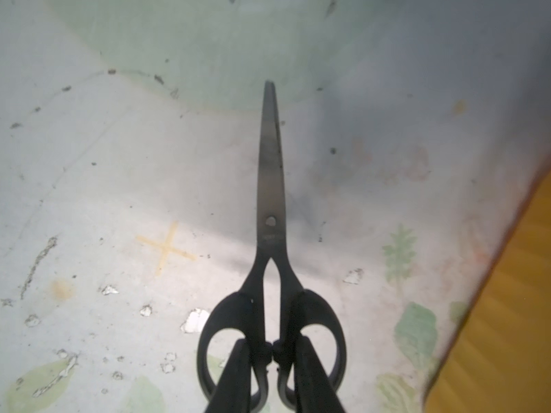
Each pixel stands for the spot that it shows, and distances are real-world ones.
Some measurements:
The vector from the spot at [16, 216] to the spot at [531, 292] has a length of 27.8 centimeters.
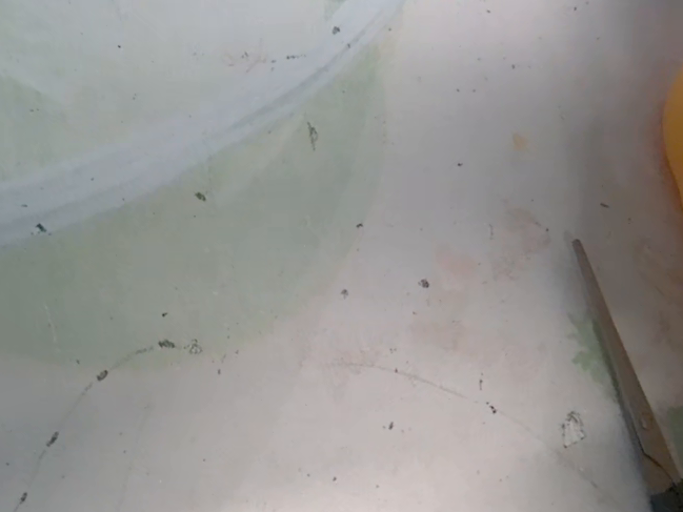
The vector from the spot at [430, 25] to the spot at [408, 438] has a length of 14.8 centimeters.
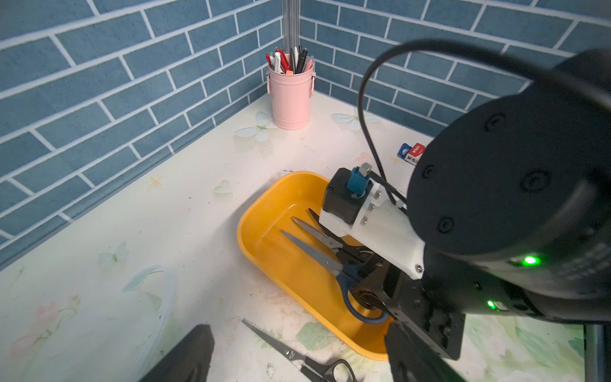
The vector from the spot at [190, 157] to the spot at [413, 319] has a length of 46.4 centimeters.
